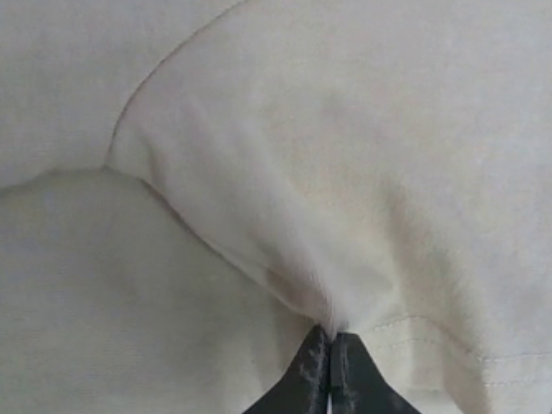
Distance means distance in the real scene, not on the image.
The distance from the point at [263, 319] to the point at [45, 273] is 5.1 cm.
The depth at the point at [224, 230] is 14.4 cm.
Judging by eye, the point at [345, 363] is 12.1 cm from the camera.
The picture puts the point at [79, 380] at a depth of 14.3 cm.
Looking through the camera, the point at [303, 283] is about 15.2 cm away.
The distance from the camera to the point at [45, 273] comes out to 13.5 cm.
